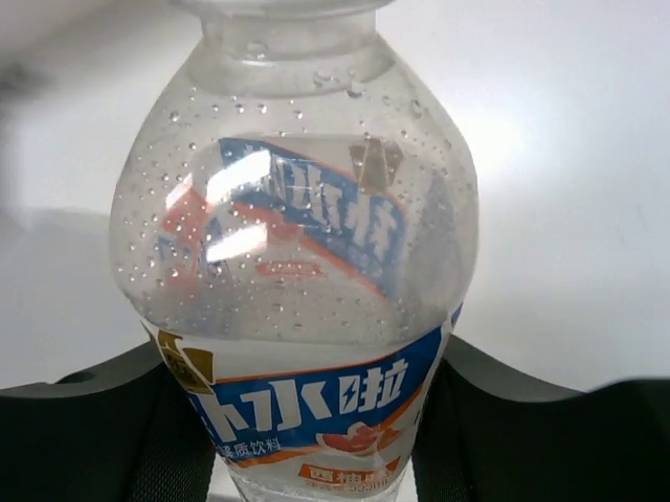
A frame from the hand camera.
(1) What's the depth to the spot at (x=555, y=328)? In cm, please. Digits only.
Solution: 38.5
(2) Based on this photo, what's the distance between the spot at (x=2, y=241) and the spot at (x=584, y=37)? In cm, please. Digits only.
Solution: 94.4
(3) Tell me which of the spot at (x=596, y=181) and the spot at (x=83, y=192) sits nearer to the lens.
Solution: spot at (x=596, y=181)
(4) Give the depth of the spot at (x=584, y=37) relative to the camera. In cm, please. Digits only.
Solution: 36.4
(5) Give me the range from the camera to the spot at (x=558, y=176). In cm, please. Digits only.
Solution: 37.8
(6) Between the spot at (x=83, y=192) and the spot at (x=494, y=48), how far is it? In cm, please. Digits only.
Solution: 62.3
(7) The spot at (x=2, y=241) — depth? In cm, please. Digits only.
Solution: 75.4
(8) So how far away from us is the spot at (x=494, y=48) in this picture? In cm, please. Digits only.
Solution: 39.5
